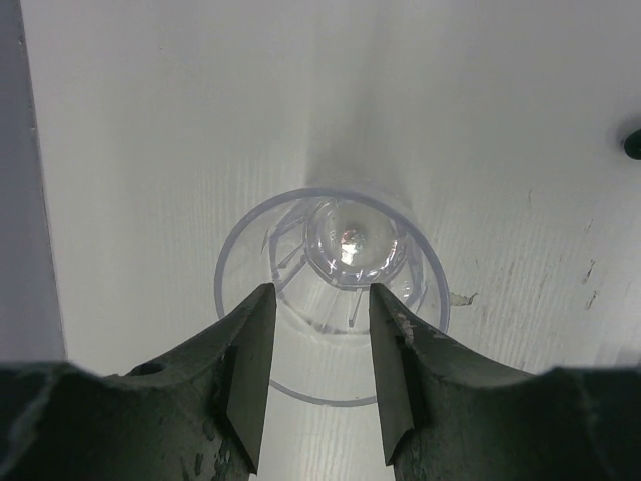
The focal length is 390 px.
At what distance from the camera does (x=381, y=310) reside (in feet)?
0.38

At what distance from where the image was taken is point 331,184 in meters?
0.21

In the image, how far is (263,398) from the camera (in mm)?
117

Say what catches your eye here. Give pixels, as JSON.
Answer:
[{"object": "clear plastic cup", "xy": [341, 241]}]

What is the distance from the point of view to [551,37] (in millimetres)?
174

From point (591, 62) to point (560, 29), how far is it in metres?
0.02

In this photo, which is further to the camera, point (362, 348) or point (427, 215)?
point (362, 348)

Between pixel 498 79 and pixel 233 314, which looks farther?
pixel 498 79

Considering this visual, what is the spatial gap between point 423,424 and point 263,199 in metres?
0.17

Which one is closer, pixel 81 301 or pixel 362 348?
pixel 362 348

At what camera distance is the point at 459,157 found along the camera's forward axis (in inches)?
7.74

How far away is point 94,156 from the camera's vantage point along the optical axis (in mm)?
238

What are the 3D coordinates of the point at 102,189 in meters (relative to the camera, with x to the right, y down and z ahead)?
(-0.141, -0.031, 0.244)

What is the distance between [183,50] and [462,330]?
0.22 metres

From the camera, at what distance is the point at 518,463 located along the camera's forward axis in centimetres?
4.1

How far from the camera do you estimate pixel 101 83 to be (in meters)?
0.22

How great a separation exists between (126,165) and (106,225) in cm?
4.5

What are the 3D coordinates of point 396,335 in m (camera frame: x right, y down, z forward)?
(0.017, 0.023, 0.093)
